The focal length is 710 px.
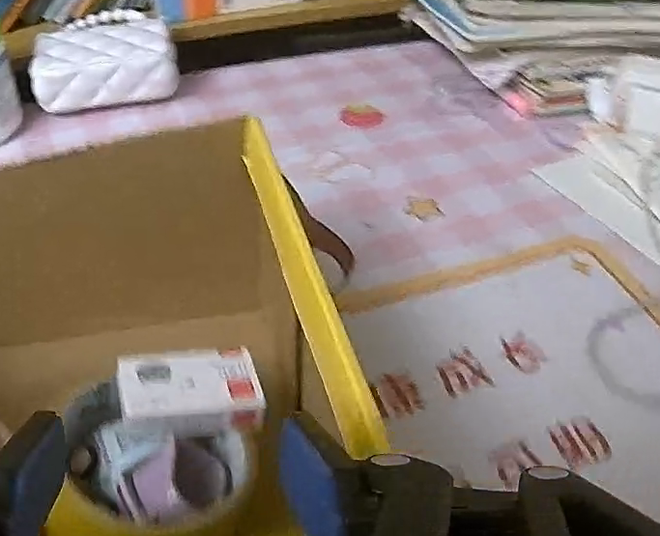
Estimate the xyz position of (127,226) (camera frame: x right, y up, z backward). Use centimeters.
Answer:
(-9.9, 2.1, -34.5)

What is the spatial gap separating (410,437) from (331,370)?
13.2 centimetres

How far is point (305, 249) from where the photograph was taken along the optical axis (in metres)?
0.252

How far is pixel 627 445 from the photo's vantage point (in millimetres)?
332

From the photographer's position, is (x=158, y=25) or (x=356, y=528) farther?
(x=158, y=25)

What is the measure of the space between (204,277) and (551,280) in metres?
0.209

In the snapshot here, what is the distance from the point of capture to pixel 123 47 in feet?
1.896

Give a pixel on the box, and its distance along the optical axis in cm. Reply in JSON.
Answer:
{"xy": [291, 233], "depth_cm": 26.2}

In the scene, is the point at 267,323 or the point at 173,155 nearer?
the point at 173,155

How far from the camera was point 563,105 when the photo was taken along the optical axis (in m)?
0.593

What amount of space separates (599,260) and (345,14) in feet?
1.312

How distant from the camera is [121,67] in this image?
574 mm

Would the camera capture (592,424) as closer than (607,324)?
Yes

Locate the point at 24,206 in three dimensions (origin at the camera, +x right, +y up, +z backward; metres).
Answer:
(-0.145, 0.030, -0.322)

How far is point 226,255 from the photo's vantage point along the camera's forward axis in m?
0.371

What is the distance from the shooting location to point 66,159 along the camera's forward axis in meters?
0.316

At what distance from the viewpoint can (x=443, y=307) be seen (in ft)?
1.347

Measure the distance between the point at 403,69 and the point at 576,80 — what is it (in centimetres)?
17.0
